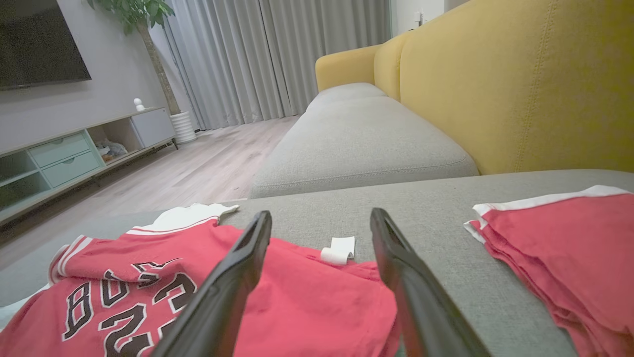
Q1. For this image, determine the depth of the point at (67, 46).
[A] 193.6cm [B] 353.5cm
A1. [A]

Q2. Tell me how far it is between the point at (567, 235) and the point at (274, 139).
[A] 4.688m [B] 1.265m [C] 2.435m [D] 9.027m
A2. [C]

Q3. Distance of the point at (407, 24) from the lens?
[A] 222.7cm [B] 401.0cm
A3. [A]

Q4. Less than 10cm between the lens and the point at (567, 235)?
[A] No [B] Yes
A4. [A]

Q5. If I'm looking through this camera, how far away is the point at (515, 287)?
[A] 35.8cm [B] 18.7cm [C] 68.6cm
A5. [B]

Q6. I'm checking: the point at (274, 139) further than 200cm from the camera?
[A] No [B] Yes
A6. [B]

